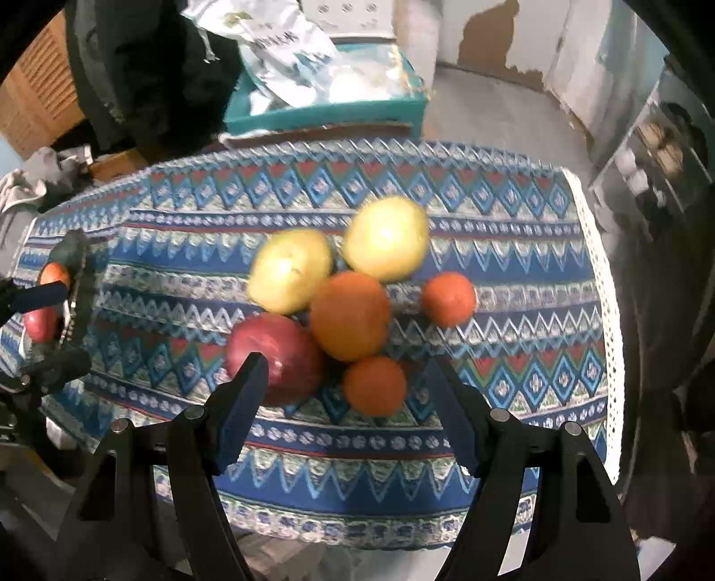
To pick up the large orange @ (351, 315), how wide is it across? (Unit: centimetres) 5.8 centimetres
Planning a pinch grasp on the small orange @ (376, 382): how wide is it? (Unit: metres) 0.045 metres
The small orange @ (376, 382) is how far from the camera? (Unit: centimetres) 17.9 centimetres
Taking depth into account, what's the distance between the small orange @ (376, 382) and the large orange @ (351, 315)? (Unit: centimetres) 4.9 centimetres
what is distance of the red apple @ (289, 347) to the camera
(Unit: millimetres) 175 millimetres
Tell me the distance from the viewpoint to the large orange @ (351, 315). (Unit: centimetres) 18.5 centimetres
